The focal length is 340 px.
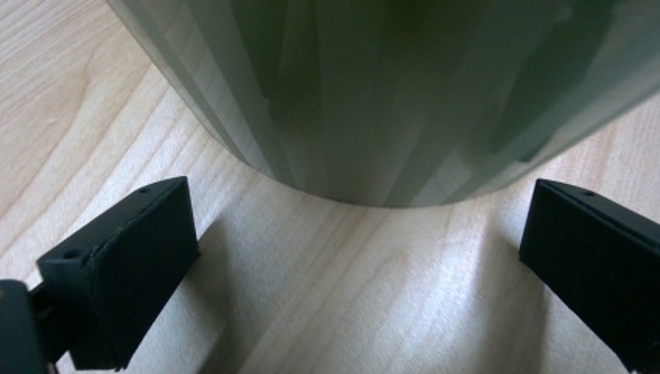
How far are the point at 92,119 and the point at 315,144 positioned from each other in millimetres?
87

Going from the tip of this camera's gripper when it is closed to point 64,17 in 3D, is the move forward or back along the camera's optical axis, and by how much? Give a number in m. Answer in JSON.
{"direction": "forward", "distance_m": 0.020}

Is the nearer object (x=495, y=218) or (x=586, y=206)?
(x=586, y=206)

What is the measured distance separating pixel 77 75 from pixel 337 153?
0.357 ft

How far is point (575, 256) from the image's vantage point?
7.0 centimetres

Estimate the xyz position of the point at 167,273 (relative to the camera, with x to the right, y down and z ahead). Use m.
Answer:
(-0.035, 0.018, 0.072)

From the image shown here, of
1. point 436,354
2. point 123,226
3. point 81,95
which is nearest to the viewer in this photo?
point 123,226

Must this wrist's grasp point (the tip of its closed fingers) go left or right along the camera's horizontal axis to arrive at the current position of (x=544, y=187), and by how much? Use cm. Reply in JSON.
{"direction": "right", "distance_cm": 4.0}

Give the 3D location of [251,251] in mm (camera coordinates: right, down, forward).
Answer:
(-22, 18, 95)

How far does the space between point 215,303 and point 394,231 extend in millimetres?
53

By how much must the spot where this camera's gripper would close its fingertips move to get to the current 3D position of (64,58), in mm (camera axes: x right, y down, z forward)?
(-109, -55, 12)

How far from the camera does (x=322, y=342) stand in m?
0.086

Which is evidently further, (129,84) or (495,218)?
(129,84)

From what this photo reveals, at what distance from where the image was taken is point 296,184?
99mm

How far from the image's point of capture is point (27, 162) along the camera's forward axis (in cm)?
10.7

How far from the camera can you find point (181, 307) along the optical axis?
0.089 meters

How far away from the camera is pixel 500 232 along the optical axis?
9.7 centimetres

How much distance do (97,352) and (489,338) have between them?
0.086 meters

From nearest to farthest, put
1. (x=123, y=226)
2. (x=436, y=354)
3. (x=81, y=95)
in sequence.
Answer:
(x=123, y=226)
(x=436, y=354)
(x=81, y=95)

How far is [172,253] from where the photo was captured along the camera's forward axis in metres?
0.074

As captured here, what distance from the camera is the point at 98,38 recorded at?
0.423 feet

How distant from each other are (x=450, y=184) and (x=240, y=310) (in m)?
0.064

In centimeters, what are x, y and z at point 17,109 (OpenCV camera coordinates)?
(-10.8, -2.7, 11.6)

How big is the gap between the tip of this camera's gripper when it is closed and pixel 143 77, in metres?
0.091

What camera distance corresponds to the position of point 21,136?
0.111 meters

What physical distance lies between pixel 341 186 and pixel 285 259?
0.026m

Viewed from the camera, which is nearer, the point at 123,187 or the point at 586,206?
the point at 586,206
